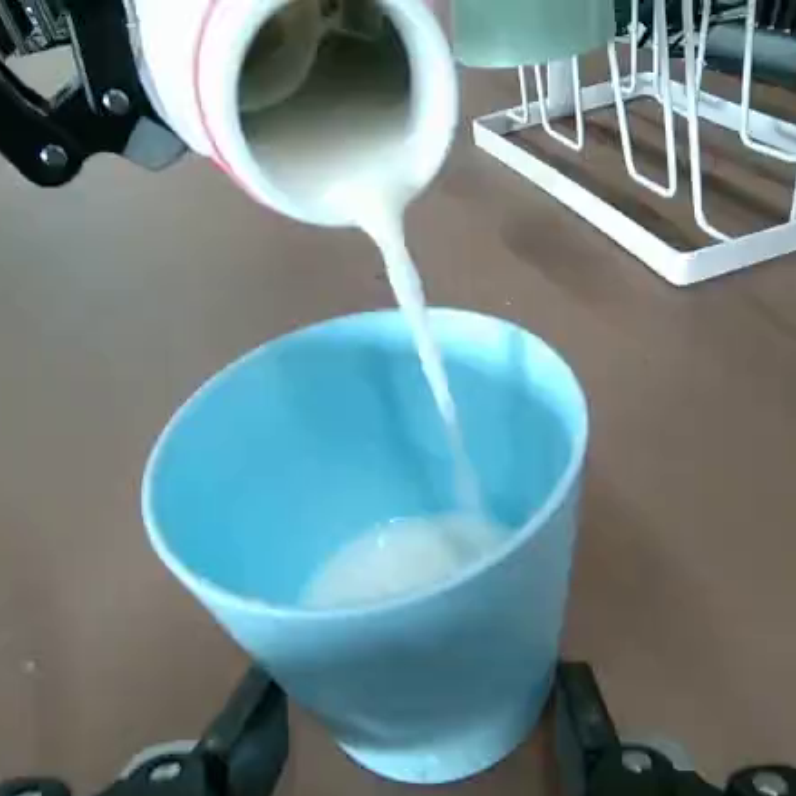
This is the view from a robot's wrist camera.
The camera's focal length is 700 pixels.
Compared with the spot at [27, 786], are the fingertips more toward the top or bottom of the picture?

top

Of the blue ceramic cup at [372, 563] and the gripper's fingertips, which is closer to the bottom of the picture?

the gripper's fingertips

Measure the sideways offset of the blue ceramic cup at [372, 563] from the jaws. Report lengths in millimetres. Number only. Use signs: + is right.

-14

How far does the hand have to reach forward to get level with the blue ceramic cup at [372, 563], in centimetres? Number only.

1.8

